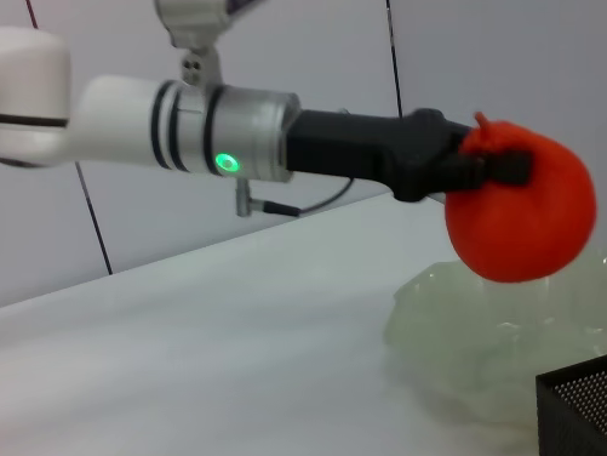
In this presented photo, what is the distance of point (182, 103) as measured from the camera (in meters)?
0.455

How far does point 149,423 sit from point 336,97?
1.631 ft

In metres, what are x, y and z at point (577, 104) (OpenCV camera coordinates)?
(0.239, -0.107, 0.645)

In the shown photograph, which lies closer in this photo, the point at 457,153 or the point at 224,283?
the point at 457,153

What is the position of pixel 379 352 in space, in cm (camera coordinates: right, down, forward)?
(6.4, 10.4, 60.8)

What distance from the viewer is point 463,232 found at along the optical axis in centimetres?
43.6

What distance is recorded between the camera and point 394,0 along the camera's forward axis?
2.917 feet

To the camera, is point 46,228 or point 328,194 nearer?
point 46,228

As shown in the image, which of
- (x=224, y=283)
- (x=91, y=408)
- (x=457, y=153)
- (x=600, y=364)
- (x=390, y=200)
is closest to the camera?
(x=600, y=364)

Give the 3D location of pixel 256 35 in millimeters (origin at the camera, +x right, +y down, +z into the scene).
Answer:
(-55, -222, 859)

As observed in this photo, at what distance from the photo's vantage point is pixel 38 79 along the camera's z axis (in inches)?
18.20

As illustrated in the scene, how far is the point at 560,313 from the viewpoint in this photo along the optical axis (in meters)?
0.593

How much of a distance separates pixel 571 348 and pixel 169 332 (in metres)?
0.362

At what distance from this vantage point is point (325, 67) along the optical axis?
900 millimetres

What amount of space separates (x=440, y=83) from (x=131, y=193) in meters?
0.379

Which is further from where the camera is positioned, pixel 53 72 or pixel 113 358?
pixel 113 358

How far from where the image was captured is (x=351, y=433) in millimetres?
512

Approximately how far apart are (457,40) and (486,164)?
412 millimetres

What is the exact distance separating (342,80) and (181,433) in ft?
1.695

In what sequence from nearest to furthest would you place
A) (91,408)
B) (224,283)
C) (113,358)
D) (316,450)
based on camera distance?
(316,450) < (91,408) < (113,358) < (224,283)

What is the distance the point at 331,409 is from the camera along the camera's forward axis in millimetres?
543

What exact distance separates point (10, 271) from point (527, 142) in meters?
0.618

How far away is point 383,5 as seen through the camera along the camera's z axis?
903mm
